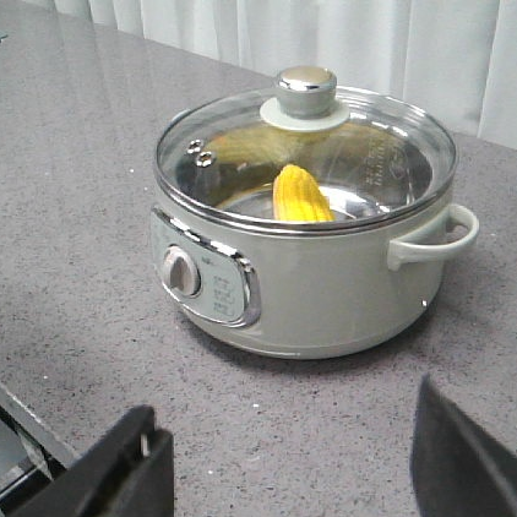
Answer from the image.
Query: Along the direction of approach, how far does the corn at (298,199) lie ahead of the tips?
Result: roughly 40.1cm
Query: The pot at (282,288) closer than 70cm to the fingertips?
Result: yes
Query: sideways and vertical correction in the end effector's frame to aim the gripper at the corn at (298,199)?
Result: right by 1.2cm / down by 4.3cm
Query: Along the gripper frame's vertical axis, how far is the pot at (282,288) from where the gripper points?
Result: down by 8.0cm
